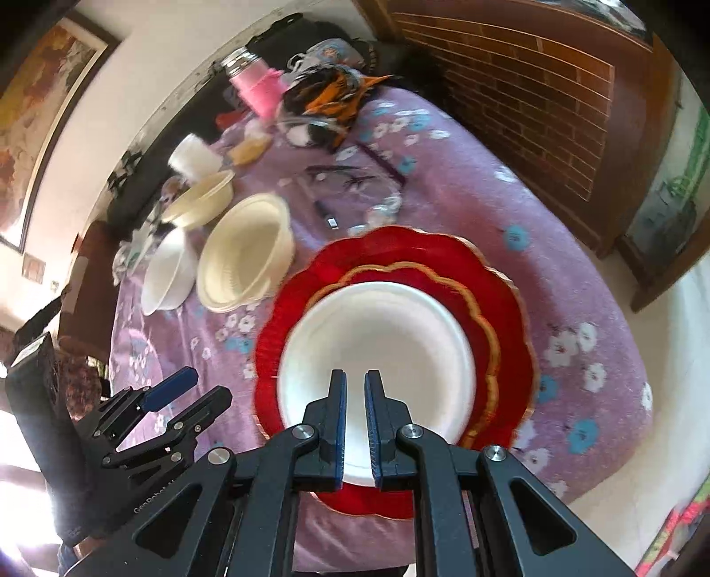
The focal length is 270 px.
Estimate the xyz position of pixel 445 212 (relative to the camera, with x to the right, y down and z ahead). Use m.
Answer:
(0.087, -0.086, 0.229)

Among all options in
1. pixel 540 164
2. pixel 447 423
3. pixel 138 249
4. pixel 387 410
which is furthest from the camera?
pixel 540 164

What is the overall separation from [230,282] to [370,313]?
22.2 cm

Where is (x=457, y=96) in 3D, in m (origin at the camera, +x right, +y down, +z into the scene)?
(0.444, -0.873, 0.825)

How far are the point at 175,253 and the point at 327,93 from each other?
0.373 m

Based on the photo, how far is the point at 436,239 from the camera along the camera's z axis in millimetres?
182

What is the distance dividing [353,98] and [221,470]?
0.438 m

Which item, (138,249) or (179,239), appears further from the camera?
(138,249)

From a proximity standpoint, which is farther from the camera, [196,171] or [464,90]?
[464,90]

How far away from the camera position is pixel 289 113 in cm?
36.7

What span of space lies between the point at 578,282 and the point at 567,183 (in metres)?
0.854

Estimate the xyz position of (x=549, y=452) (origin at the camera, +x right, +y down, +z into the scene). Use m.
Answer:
(0.139, 0.103, 0.132)

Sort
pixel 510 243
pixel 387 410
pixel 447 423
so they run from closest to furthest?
pixel 387 410
pixel 447 423
pixel 510 243

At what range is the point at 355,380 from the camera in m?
0.212

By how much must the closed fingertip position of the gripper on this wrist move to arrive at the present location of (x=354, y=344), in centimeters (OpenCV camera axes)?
(0.2, -0.7, 8.3)

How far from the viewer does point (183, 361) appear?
350 mm

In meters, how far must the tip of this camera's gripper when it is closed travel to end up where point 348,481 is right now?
0.079

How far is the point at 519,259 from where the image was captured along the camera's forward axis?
18.0 centimetres

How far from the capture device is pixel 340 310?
201 millimetres

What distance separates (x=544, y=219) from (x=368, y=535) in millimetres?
300

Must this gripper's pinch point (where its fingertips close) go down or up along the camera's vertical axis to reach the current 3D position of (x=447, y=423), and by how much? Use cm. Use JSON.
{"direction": "down", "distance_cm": 3.2}

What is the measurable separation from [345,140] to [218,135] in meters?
1.333

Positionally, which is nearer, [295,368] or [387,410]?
[387,410]

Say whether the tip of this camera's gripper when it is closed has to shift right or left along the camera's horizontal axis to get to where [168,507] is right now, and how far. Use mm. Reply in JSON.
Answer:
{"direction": "left", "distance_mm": 47}

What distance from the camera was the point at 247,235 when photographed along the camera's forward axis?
339 millimetres

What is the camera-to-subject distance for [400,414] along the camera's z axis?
0.090m

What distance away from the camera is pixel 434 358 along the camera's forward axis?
6.93 inches
